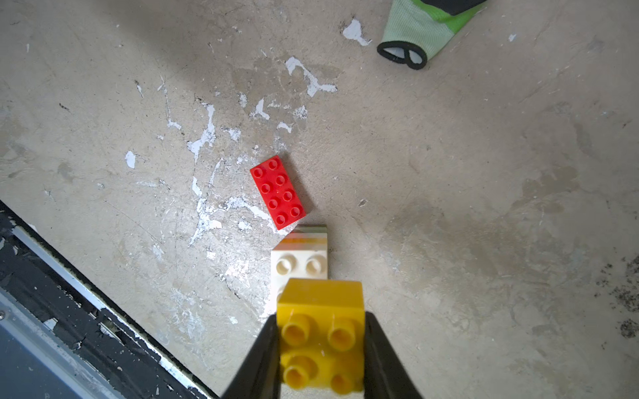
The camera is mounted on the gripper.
In camera coordinates, pixel column 502, row 122 has a depth of 23.5 centimeters.
As for pixel column 116, row 149 and the yellow brick at pixel column 321, row 300, the farther away is pixel column 116, row 149.
Pixel column 287, row 100 sits 24.1 centimeters from the camera.
Looking through the camera, pixel column 169, row 66 is about 24.4 centimeters away.
The 3D distance between pixel column 116, row 149 and the yellow brick at pixel column 321, row 300 comes to 28.8 centimeters.
The distance between the lens and pixel column 425, row 323 is 23.8 centimeters.
